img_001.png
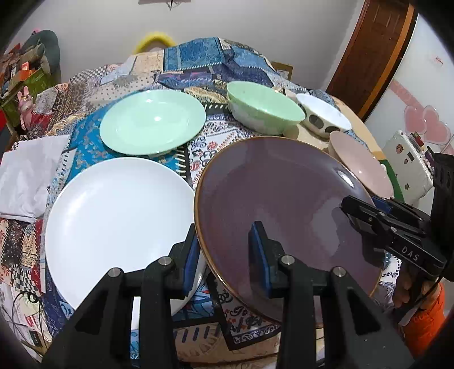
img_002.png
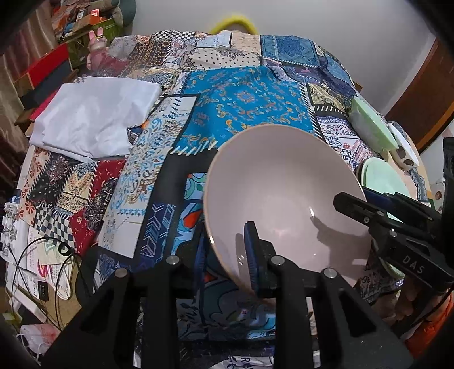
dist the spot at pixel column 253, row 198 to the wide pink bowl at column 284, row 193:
4 cm.
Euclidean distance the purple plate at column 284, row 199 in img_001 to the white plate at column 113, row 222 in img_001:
18 cm.
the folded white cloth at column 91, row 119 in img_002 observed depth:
35 cm.
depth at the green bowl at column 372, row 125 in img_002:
22 cm.
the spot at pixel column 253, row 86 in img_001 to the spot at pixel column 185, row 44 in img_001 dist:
58 cm.
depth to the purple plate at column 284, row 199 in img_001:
16 cm.
